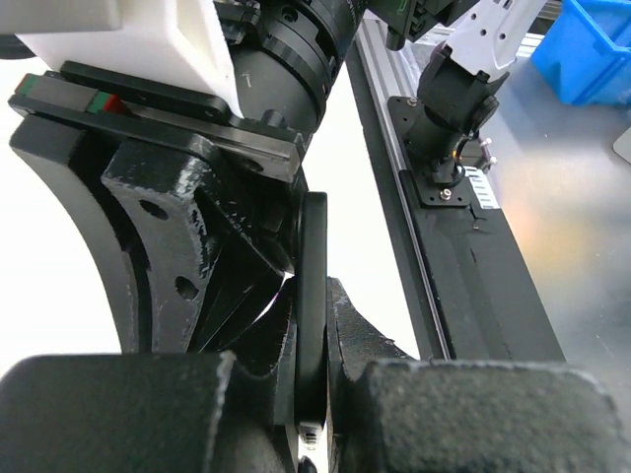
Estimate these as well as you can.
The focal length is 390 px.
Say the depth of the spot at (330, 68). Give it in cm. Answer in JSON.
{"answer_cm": 15.3}

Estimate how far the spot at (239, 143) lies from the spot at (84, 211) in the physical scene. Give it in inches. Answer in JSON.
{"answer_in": 2.1}

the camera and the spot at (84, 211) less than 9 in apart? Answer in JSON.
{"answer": true}

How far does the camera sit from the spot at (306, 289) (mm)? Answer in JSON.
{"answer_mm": 108}

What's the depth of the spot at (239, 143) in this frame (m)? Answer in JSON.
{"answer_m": 0.098}

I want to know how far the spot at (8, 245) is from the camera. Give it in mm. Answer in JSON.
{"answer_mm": 355}

